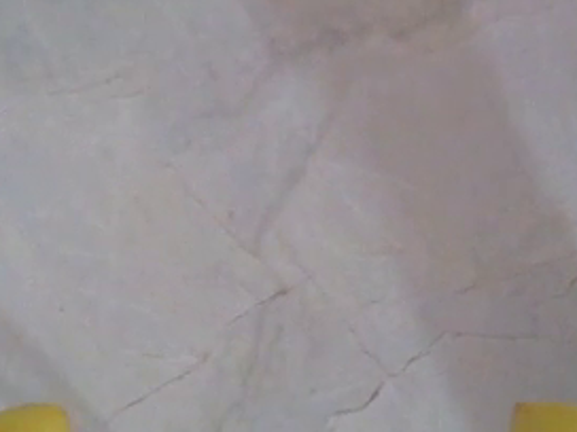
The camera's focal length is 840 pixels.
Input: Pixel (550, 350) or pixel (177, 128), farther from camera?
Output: pixel (550, 350)
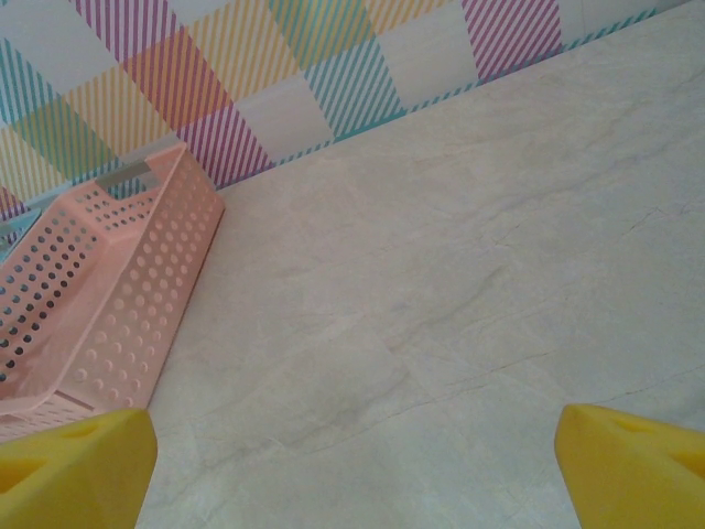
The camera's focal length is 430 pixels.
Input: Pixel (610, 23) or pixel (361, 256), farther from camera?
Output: pixel (610, 23)
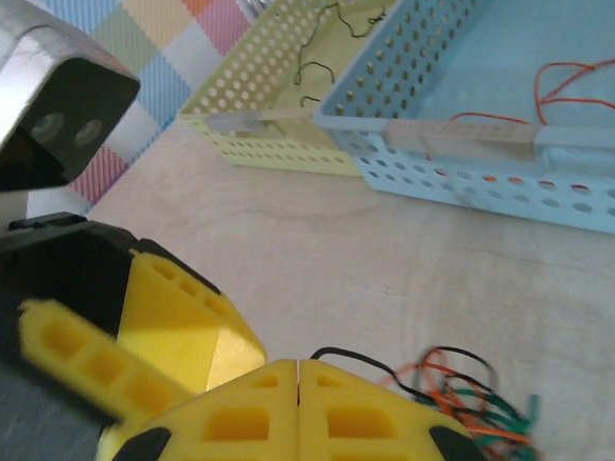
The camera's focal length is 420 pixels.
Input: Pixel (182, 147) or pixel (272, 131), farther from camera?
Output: pixel (182, 147)
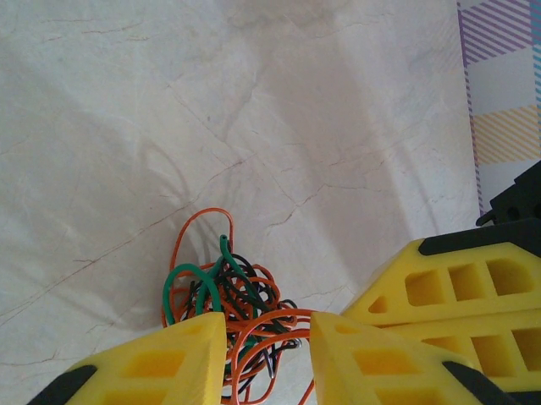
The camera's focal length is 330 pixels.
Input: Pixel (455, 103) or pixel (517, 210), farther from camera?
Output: pixel (455, 103)
